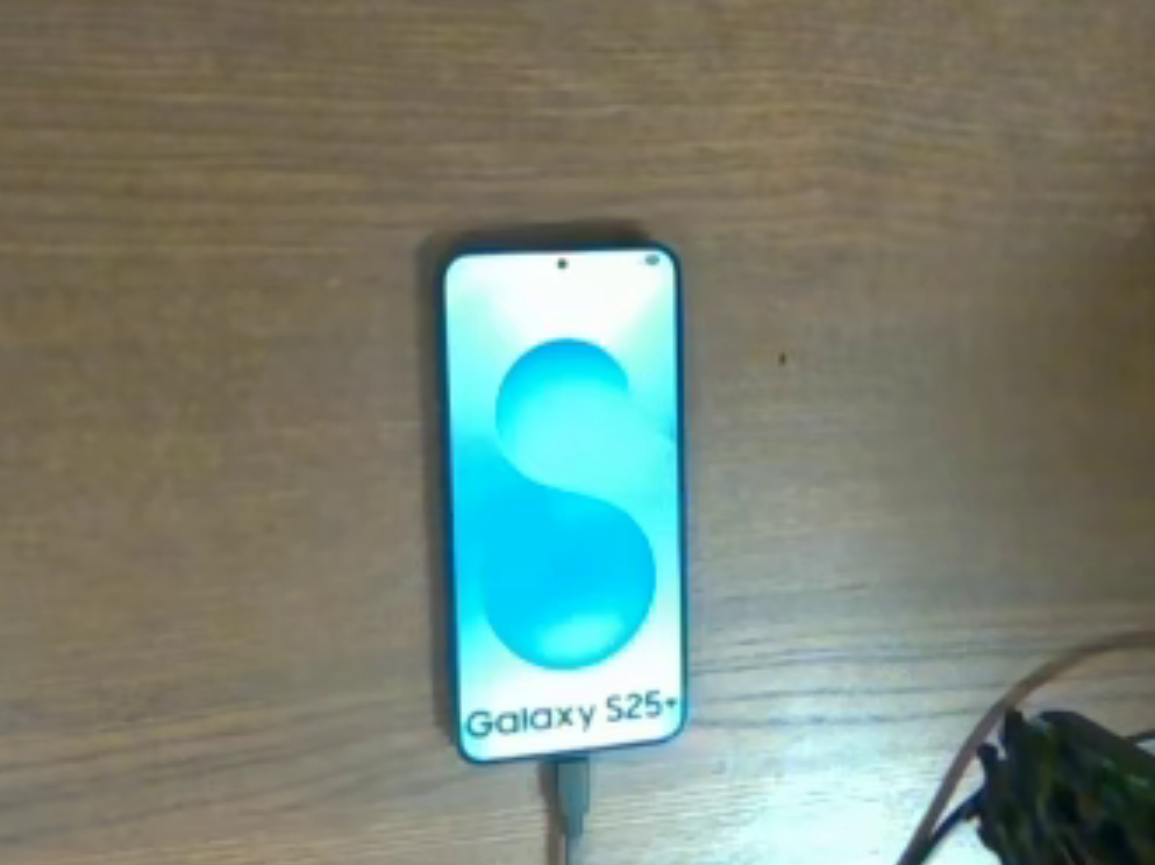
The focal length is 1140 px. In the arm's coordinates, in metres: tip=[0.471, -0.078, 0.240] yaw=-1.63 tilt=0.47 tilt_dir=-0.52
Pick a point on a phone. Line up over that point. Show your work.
Phone: at (563, 319)
Spot straight below the gripper: (302, 442)
Gap right in the picture: about 0.076 m
Gap up in the picture: about 0.038 m
Picture right, in the arm's axes = (cos(yaw), sin(yaw)) = (cos(-1.63), sin(-1.63)) = (-0.059, -0.998)
Picture up, in the arm's axes = (-sin(yaw), cos(yaw)) = (0.998, -0.059)
Move = gap right * picture right + gap up * picture up = 0.076 * (-0.059, -0.998) + 0.038 * (0.998, -0.059) = (0.033, -0.078) m
Target = tip + move = (0.471, -0.078) + (0.033, -0.078) = (0.504, -0.156) m
Length of the move = sqrt(0.033^2 + (-0.078)^2) = 0.085 m
Already lined up (within 0.02 m)? 0.085 >= 0.02, so no
